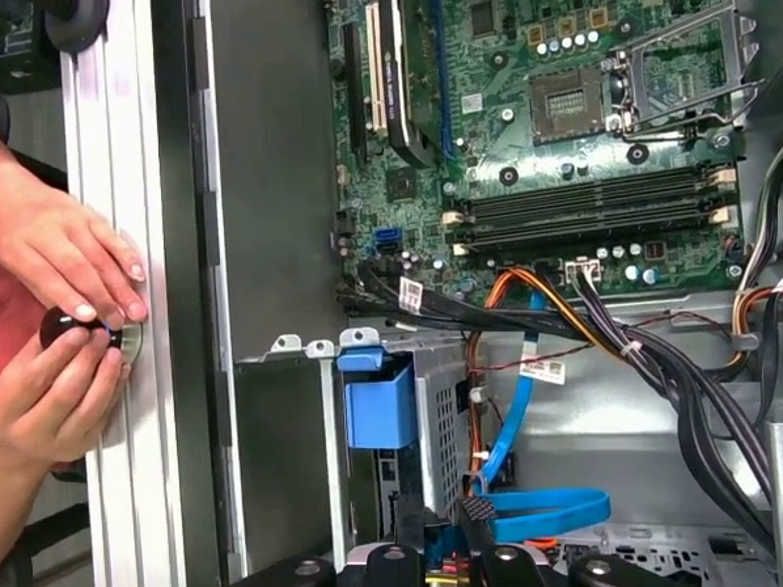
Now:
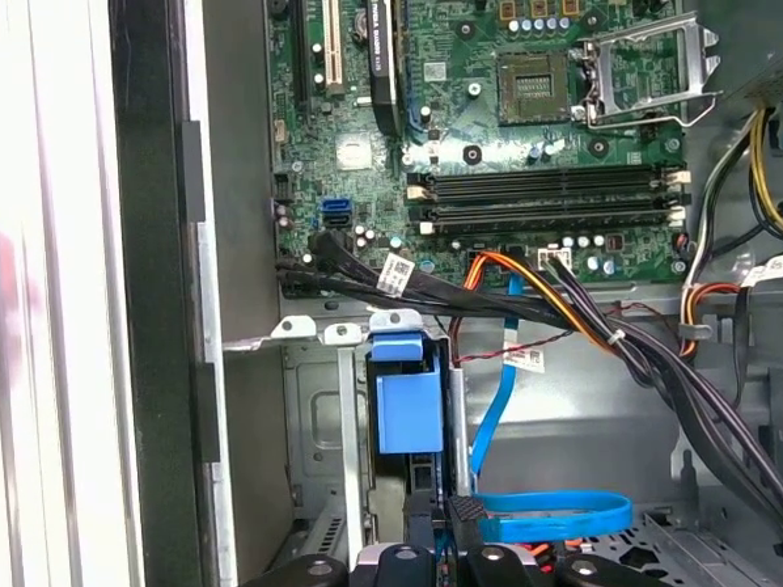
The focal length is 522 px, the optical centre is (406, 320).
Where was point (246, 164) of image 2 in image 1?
[299, 209]
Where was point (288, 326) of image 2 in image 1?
[282, 343]
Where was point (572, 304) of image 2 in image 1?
[587, 316]
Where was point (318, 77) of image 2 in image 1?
[369, 125]
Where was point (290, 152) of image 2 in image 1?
[351, 191]
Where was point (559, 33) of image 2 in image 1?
[591, 46]
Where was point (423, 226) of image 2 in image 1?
[456, 247]
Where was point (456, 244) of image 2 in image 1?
[491, 262]
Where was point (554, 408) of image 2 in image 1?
[606, 420]
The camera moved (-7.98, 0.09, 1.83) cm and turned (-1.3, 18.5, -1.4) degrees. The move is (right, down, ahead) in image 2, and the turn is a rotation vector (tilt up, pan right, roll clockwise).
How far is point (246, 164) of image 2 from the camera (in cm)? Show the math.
Match in image 1: (299, 209)
Lens distortion: small
Corrected for the turn = (299, 209) rotated by (1.3, -18.5, 1.4) degrees = (106, 176)
Shift in x = 106 - 246 = -140 px
Pixels from centre = 106 - 406 = -300 px
Depth = (focal length * move right - pixels from centre * move ahead) / shift = (522 * (-7.98) - (-300) * 1.83) / (-140) = (-4165.56 - (-549)) / (-140) = -3616.56 / (-140) = 25.8 cm
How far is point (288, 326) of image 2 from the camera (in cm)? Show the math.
Match in image 1: (282, 343)
Lens distortion: small
Corrected for the turn = (282, 343) rotated by (1.3, -18.5, 1.4) degrees = (81, 328)
Shift in x = 81 - 288 = -207 px
Pixels from centre = 81 - 406 = -325 px
Depth = (focal length * move right - pixels from centre * move ahead) / shift = (522 * (-7.98) - (-325) * 1.83) / (-207) = (-4165.56 - (-594.75)) / (-207) = -3570.81 / (-207) = 17.3 cm
